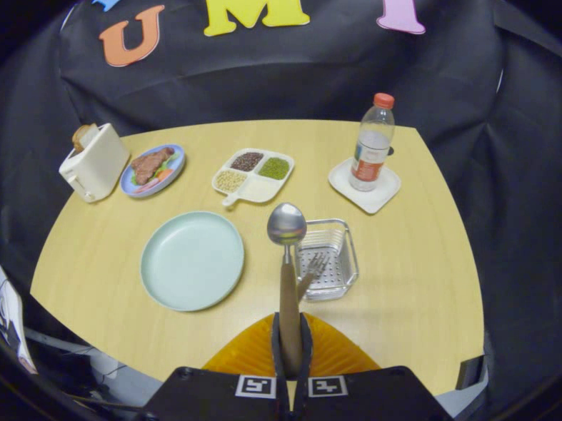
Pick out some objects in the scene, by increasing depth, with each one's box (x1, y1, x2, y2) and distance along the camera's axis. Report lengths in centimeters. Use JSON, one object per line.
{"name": "plastic bottle", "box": [349, 93, 395, 191], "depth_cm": 33.1}
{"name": "clear rectangular basket", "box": [293, 218, 358, 301], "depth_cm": 35.5}
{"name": "light green round plate", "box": [140, 211, 244, 311], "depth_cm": 37.6}
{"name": "white divided plate", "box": [328, 157, 401, 214], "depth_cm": 47.0}
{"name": "white divided plate", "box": [211, 148, 294, 207], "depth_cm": 47.6}
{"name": "brown steak", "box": [131, 147, 174, 185], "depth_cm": 50.9}
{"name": "blue oval plate", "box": [120, 144, 185, 198], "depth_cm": 54.4}

